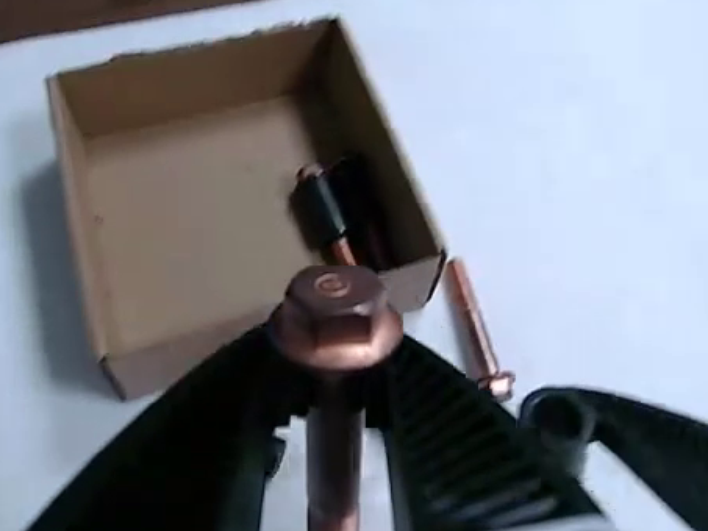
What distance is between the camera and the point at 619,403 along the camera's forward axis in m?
0.181

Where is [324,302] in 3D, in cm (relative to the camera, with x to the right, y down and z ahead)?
(-0.5, 0.6, 11.4)

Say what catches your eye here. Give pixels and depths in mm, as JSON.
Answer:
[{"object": "loose copper bolt", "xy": [471, 324], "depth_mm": 343}]

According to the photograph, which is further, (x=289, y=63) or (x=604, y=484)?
(x=289, y=63)

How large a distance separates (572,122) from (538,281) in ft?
0.373

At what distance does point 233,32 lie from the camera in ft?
1.425

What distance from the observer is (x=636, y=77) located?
0.438m

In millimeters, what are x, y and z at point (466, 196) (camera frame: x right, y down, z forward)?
(62, -38, 388)

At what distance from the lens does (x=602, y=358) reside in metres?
0.346

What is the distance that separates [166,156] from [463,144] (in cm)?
16.7

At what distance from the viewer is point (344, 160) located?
14.53 inches

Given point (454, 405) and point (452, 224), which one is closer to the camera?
point (454, 405)

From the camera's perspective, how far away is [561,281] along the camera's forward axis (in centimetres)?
36.5

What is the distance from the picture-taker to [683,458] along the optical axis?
16.7 centimetres

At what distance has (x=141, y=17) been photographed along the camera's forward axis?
4.145ft

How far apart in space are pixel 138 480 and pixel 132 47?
0.385 meters

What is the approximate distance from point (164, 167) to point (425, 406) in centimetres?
30.7
